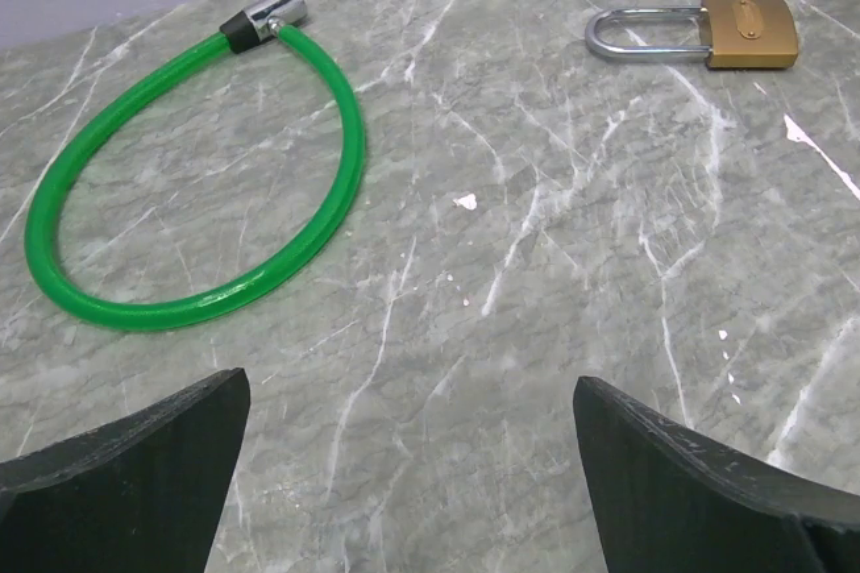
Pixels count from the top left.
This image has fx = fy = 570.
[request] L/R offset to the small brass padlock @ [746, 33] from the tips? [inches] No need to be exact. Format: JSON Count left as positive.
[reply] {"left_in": -7}
